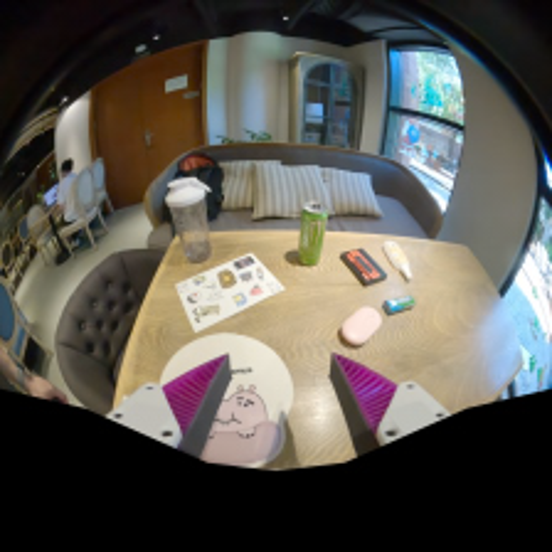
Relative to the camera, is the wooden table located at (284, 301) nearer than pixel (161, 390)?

no

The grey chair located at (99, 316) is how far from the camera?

The grey chair located at (99, 316) is at a depth of 21.5 inches.

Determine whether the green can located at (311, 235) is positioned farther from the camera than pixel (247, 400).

yes

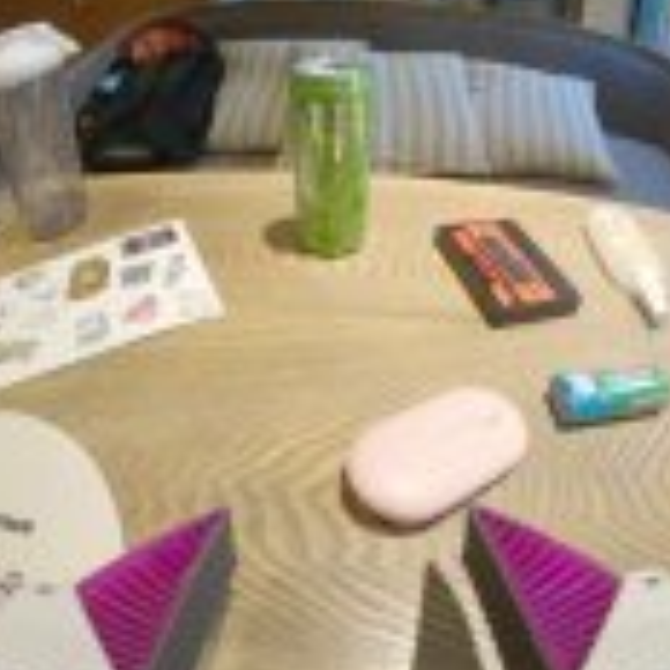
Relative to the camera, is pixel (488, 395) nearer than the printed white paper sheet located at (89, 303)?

yes

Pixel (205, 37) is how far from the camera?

Pixel (205, 37) is at a depth of 50.5 inches.

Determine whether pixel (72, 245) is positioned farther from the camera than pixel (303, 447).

yes

